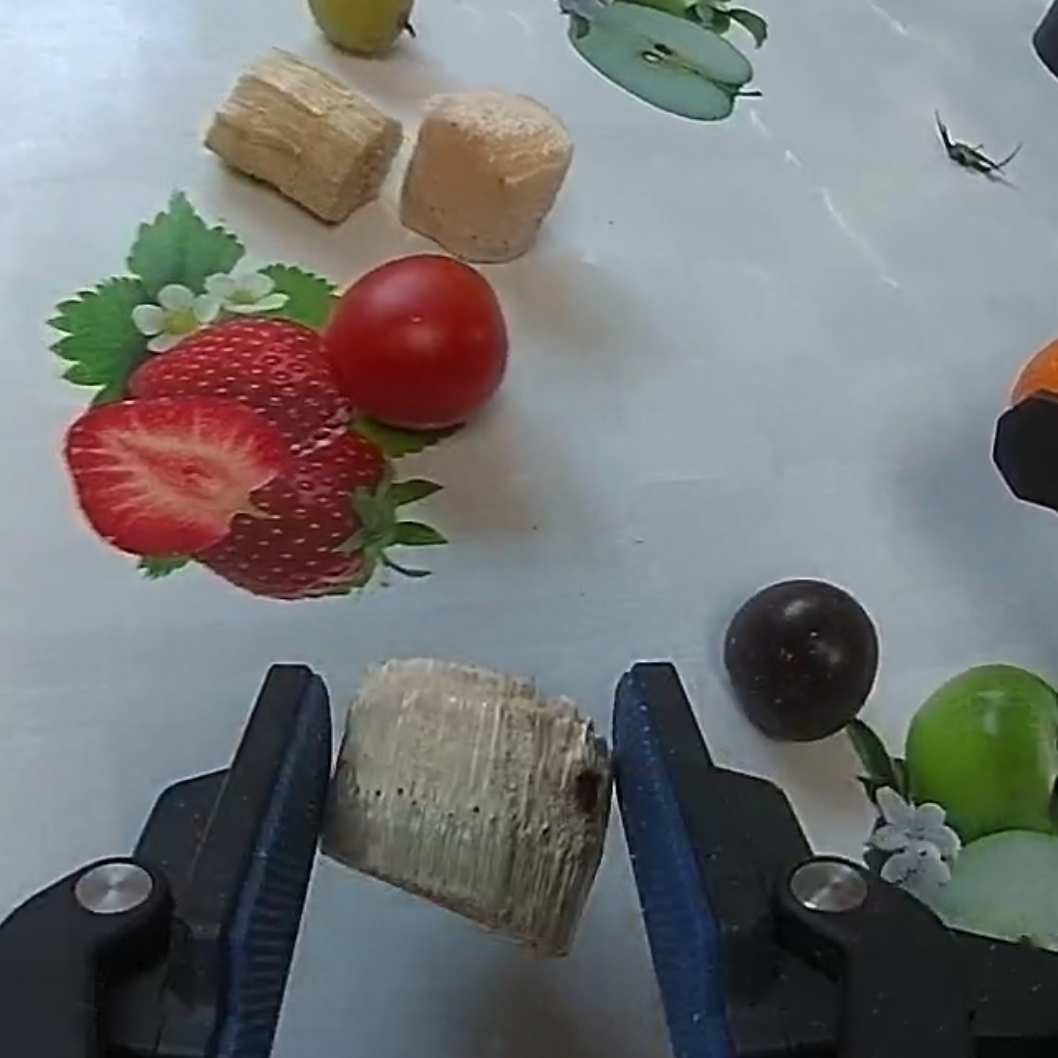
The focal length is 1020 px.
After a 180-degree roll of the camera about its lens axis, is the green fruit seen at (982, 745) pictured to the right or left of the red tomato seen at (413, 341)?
left
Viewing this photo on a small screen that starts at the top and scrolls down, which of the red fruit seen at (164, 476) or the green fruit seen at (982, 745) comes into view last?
the green fruit
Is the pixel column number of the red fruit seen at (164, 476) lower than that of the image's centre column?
yes
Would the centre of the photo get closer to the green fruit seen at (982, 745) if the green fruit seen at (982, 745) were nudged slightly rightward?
no
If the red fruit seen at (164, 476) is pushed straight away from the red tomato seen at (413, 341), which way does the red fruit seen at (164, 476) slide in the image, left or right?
left
